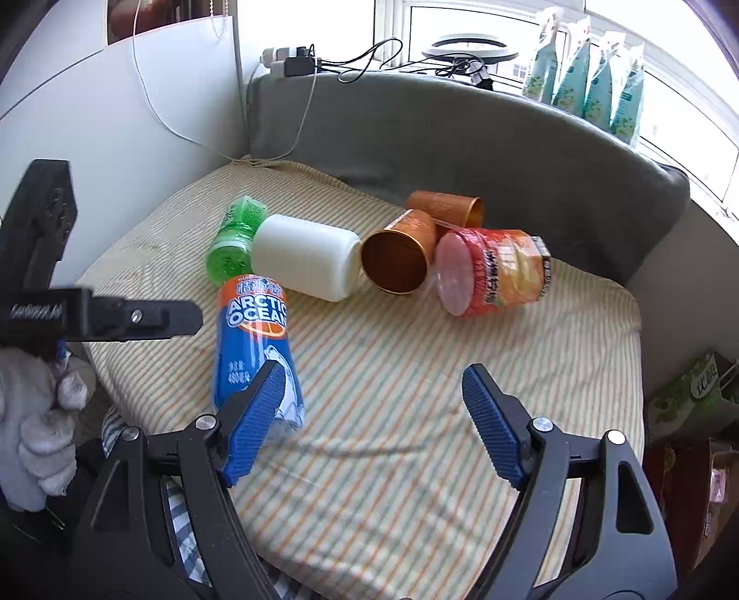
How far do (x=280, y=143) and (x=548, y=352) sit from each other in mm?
595

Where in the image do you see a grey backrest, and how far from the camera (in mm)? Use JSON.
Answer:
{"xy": [508, 153], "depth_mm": 327}

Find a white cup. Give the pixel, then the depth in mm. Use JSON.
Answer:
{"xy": [307, 263], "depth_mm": 249}

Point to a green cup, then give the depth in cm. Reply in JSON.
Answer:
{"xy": [233, 240], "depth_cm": 25.8}

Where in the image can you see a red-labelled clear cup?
[494, 273]

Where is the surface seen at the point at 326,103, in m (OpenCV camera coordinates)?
(-0.078, -0.329, 0.414)

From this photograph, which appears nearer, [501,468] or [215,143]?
[501,468]

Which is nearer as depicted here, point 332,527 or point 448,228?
point 332,527

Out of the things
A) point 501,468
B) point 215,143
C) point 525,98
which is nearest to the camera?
point 501,468

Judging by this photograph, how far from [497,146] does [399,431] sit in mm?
370

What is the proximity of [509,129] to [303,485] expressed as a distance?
451 mm

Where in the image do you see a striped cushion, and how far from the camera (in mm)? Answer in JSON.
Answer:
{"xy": [416, 369], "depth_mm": 233}

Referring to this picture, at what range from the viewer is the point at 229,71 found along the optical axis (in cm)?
44.9

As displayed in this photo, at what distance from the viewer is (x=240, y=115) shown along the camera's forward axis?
54.9 centimetres

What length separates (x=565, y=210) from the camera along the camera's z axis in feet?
1.071

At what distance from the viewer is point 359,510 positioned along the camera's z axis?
0.153 meters

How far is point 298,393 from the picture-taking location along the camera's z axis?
17.7 cm

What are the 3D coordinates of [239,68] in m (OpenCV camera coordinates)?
(-0.308, -0.526, 0.458)

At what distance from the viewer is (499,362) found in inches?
9.27

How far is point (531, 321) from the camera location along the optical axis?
26.7cm

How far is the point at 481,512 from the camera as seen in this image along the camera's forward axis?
0.484ft

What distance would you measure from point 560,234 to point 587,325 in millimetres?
161
